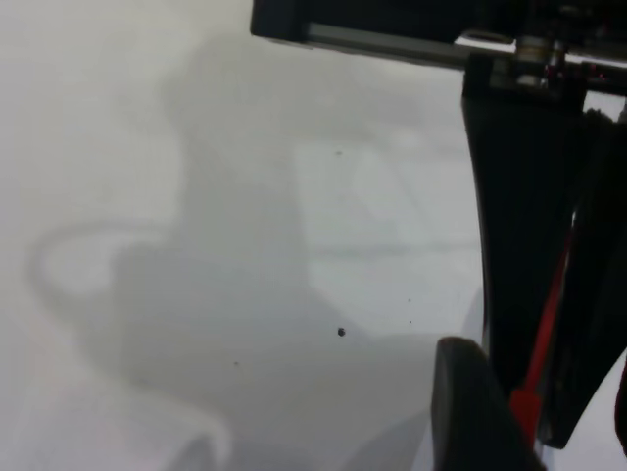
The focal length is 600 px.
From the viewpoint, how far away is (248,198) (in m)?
0.310

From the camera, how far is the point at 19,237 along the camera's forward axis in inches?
10.28

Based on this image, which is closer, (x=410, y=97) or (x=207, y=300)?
(x=207, y=300)

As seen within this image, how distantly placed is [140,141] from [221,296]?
8.8 cm

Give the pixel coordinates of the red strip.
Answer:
(542, 341)

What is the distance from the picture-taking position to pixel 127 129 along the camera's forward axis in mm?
299

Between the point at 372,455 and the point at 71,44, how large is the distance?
25.0 cm

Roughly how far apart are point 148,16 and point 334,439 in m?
0.241

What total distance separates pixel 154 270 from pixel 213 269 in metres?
0.027

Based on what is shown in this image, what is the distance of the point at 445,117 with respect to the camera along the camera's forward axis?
0.384 metres

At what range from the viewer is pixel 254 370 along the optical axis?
277 mm

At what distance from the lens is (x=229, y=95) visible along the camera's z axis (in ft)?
1.081

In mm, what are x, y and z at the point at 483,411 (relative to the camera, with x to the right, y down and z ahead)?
(26, 27, 96)

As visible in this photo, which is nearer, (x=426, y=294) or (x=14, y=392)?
(x=14, y=392)

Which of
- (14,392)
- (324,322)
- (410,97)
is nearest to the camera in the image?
(14,392)

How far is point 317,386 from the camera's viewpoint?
0.285 meters

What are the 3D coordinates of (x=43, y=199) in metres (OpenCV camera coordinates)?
(-0.124, -0.019, 0.271)

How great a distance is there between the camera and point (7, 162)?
27.2 centimetres
